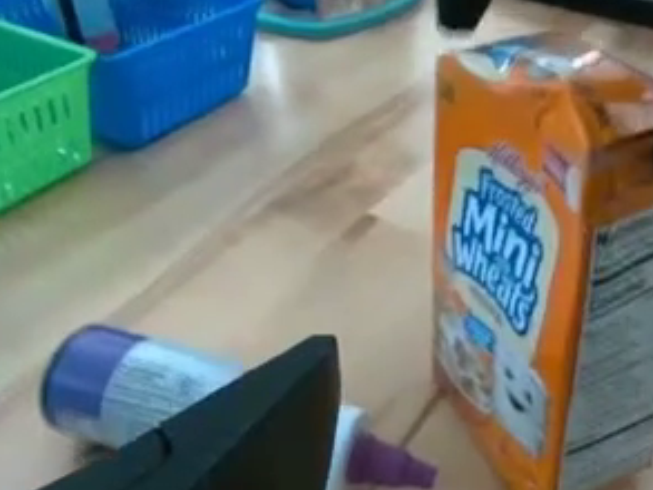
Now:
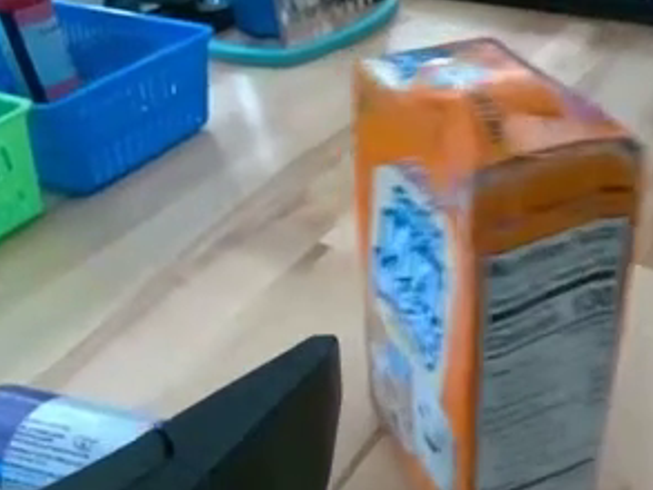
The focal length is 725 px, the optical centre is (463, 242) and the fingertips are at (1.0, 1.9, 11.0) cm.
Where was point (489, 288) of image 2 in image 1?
[594, 256]
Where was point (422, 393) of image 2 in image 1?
[508, 356]
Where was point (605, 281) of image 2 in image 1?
out of view
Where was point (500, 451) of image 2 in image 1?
[586, 405]
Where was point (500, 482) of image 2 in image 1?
[584, 434]
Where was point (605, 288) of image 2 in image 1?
out of view
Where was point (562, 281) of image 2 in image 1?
[650, 249]
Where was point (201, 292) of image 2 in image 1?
[255, 253]
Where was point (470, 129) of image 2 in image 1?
[577, 114]
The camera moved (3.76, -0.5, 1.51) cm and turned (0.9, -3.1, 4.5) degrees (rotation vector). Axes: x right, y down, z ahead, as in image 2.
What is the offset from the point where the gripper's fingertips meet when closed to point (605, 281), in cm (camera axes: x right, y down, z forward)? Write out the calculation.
In image 1: out of view, so can't triangulate
Estimated depth ≈ 15.7 cm
Right of the camera = (x - centre x) × depth / focal length = (605 - 463) × 15.7 / 725 = 3.1 cm
Down from the camera = (y - centre y) × depth / focal length = (281 - 242) × 15.7 / 725 = 0.8 cm
From the fingertips = (right, down, depth) - fingertips = (3.1, 0.8, 15.7) - (1.0, 1.9, 11.0) = (2.1, -1.1, 4.7) cm
Between the fingers? no
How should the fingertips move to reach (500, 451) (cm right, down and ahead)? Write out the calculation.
In image 1: (586, 405)
Lens distortion: small
Without the rotation = (586, 405) rotated by (-0.9, 3.1, -4.5) degrees = (640, 407)
Disparity in x = 640 - 500 = 140 px
Pixels from centre = 640 - 463 = 177 px
Depth = (focal length × move right - pixels from centre × move ahead) / disparity = (725 × 3.76 - 177 × 1.51) / 140 = (2726 - 267.27) / 140 = 2458.73 / 140 = 17.6 cm
Right of the camera = (x - centre x) × depth / focal length = (500 - 463) × 17.6 / 725 = 0.9 cm
Down from the camera = (y - centre y) × depth / focal length = (451 - 242) × 17.6 / 725 = 5.1 cm
From the fingertips = (right, down, depth) - fingertips = (0.9, 5.1, 17.6) - (1.0, 1.9, 11.0) = (-0.1, 3.2, 6.6) cm
Between the fingers? no
